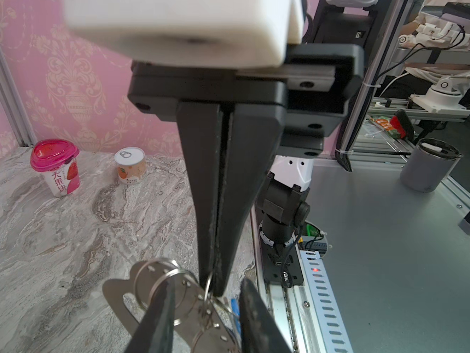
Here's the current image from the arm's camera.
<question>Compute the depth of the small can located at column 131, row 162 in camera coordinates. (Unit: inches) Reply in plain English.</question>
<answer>About 23.5 in.</answer>
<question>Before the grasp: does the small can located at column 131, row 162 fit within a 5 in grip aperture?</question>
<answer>Yes</answer>
